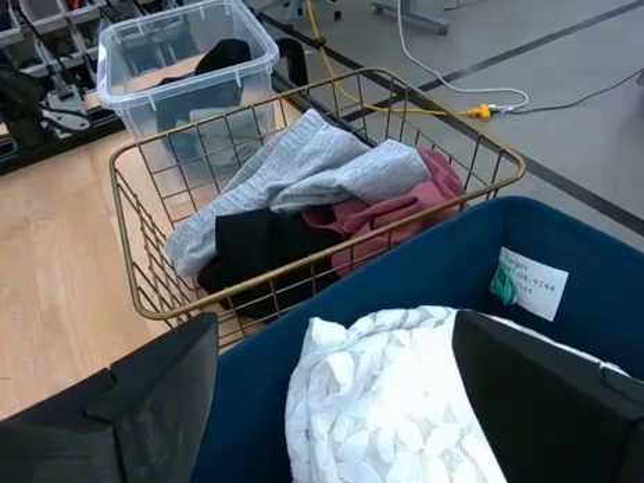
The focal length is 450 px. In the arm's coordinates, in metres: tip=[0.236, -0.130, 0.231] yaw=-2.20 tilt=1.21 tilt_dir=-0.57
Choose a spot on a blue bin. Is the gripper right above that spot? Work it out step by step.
Blue bin: at (622, 278)
Where the gripper would land: below the image
Gap right in the image ≈ 0.151 m
Gap up in the image ≈ 0.096 m
Image right, in the arm's axes = (cos(yaw), sin(yaw)) = (cos(-2.20), sin(-2.20)) = (-0.589, -0.808)
Image up, in the arm's axes = (-sin(yaw), cos(yaw)) = (0.808, -0.589)
Move = gap right * image right + gap up * image up = 0.151 * (-0.589, -0.808) + 0.096 * (0.808, -0.589) = (-0.011, -0.179) m
New position = tip + move = (0.236, -0.130) + (-0.011, -0.179) = (0.225, -0.309) m
Length of the move = sqrt((-0.011)^2 + (-0.179)^2) = 0.179 m
Lined up (within 0.02 m)? 0.179 >= 0.02, so no
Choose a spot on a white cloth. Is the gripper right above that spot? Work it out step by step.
White cloth: at (401, 403)
Where the gripper would land: below the image
Gap right in the image ≈ 0.026 m
Gap up in the image ≈ 0.045 m
Image right, in the arm's axes = (cos(yaw), sin(yaw)) = (cos(-2.20), sin(-2.20)) = (-0.589, -0.808)
Image up, in the arm's axes = (-sin(yaw), cos(yaw)) = (0.808, -0.589)
Move = gap right * image right + gap up * image up = 0.026 * (-0.589, -0.808) + 0.045 * (0.808, -0.589) = (0.021, -0.048) m
New position = tip + move = (0.236, -0.130) + (0.021, -0.048) = (0.257, -0.178) m
Length of the move = sqrt(0.021^2 + (-0.048)^2) = 0.052 m
Lined up (within 0.02 m)? 0.052 >= 0.02, so no
